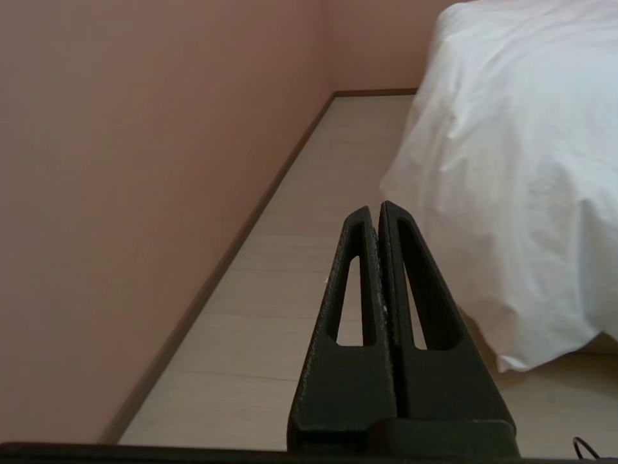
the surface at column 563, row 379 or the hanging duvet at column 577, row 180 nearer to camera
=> the hanging duvet at column 577, row 180
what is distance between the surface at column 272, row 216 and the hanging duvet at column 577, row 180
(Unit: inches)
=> 44.5 inches
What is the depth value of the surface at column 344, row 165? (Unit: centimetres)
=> 189.7 centimetres
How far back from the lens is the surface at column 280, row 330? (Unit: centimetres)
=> 106.2 centimetres
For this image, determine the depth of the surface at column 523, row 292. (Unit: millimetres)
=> 608 millimetres
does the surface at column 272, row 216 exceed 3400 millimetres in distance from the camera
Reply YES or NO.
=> NO
